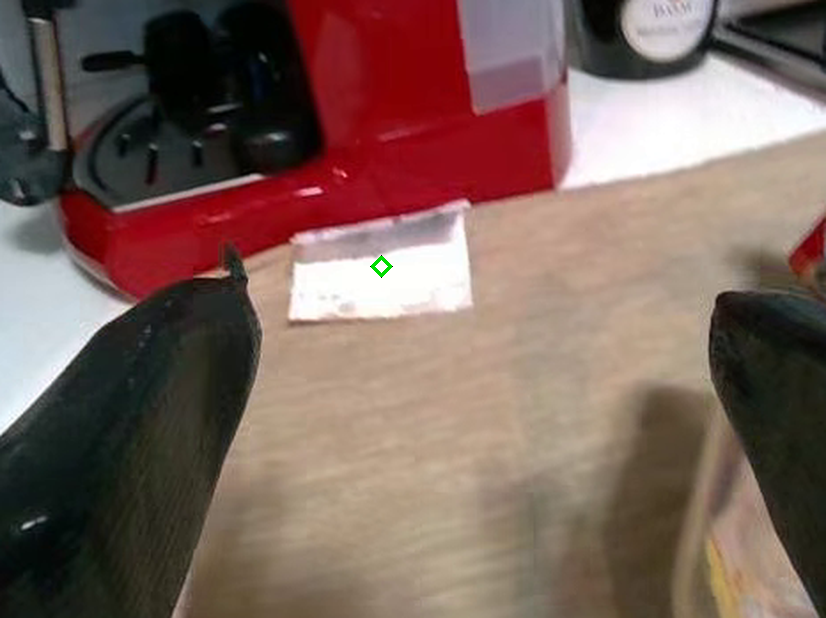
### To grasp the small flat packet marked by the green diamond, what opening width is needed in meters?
0.074 metres

